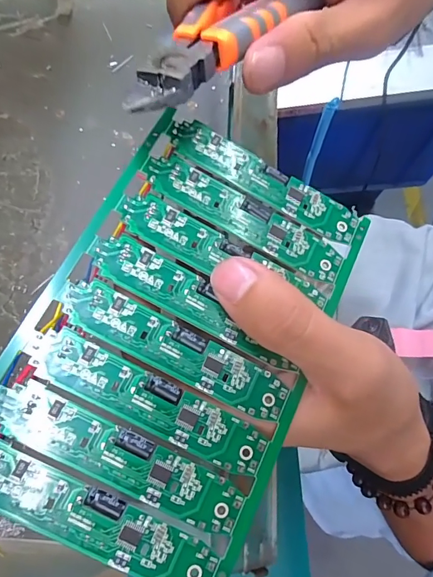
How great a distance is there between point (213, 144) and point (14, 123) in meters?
0.20

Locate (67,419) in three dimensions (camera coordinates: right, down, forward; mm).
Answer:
(-49, 43, 124)

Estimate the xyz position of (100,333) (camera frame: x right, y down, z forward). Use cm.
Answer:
(-4.1, 1.7, 13.7)

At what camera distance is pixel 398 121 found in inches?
28.44

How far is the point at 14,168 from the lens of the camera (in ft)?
0.94

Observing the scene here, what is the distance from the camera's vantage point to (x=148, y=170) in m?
0.16

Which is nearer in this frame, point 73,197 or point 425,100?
point 73,197

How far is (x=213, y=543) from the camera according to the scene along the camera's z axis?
0.393 ft

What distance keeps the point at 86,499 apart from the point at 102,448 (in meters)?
0.02

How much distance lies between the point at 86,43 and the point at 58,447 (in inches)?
12.17

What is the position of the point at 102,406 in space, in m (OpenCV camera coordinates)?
(-0.038, 0.040, 0.128)

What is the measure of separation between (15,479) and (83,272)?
0.07 meters

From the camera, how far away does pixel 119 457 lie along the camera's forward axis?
0.12m

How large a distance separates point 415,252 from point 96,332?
391 mm

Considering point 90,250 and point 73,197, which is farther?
point 73,197

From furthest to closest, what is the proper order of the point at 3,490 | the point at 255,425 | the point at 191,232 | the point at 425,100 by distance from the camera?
the point at 425,100 > the point at 191,232 > the point at 255,425 > the point at 3,490

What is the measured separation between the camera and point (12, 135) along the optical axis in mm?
295

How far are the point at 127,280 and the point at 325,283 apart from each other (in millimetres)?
79

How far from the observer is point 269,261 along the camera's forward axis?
16.2cm

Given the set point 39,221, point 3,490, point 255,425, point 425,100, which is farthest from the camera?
point 425,100

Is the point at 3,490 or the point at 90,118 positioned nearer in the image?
the point at 3,490

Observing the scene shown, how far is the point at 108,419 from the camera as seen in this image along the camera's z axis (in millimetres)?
127

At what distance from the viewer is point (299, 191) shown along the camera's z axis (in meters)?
0.18
